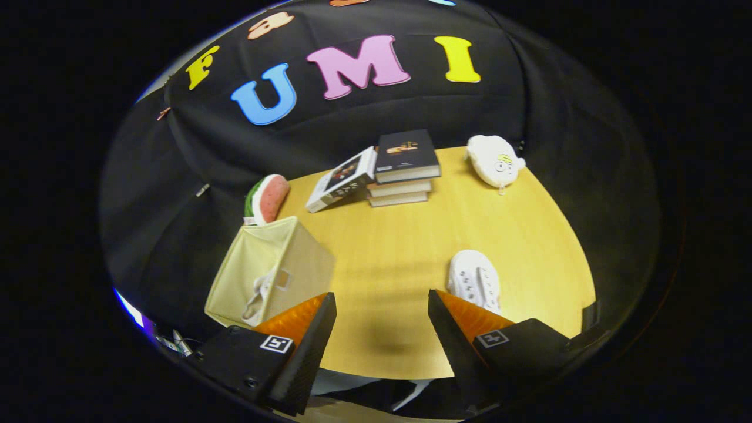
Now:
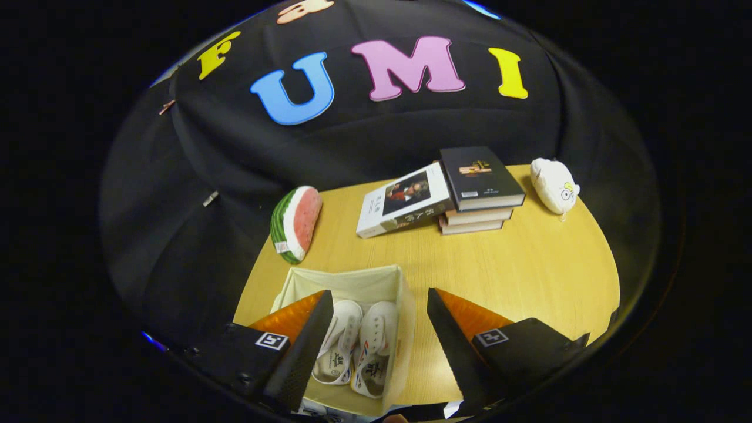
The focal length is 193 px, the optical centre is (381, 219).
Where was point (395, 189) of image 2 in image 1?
[338, 171]
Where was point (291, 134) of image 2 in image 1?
[265, 132]
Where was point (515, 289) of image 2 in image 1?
[431, 256]
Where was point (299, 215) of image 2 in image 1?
[264, 196]
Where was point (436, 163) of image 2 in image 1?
[371, 147]
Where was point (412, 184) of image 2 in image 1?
[349, 166]
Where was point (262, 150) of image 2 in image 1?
[243, 147]
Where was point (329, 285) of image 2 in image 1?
[263, 238]
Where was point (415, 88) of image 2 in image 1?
[362, 85]
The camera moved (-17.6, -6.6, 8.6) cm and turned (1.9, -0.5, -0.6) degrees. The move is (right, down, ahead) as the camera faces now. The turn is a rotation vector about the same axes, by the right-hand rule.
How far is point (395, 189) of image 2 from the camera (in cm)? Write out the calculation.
In image 1: (338, 171)
Lens distortion: too large to triangulate
Depth by eye ~ 53.8 cm
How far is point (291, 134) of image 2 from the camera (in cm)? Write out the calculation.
In image 1: (265, 132)
Lens distortion: too large to triangulate
Depth by eye ~ 61.4 cm
